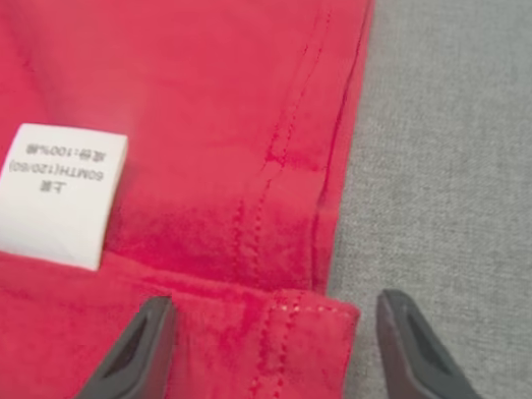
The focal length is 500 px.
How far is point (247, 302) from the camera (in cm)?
10.5
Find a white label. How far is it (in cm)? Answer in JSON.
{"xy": [57, 198], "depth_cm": 10.9}
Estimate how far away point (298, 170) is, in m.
0.13
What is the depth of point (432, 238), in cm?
12.6
